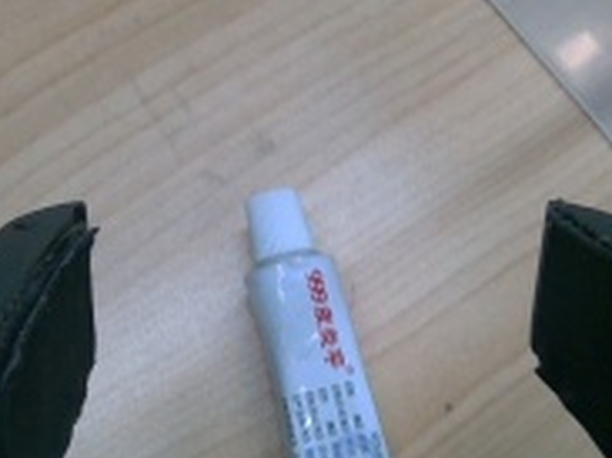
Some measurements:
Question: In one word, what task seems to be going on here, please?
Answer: Grasping

Question: Is the spot at pixel [530, 255] located more distant from the camera compared to the white tube at [332, 376]? Reply YES or NO.
Answer: YES

Question: What depth would a depth sensor at the camera report for the spot at pixel [369, 265]?
Answer: approximately 18.9 cm

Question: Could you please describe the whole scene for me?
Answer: A small white tube with a white cap and red and dark printed writing lies on a light wood-grain surface. Dark gripper fingers come in from the left and right edges, and part of a smooth grey object is visible in the top right corner.

Question: Depth estimate for the spot at pixel [235, 8], please.
Answer: approximately 20.8 cm

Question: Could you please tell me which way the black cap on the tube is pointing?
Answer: The cap is white, pointing toward the top.

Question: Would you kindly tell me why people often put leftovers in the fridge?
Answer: The cold slows the growth of bacteria, so the food stays safe to eat for longer.

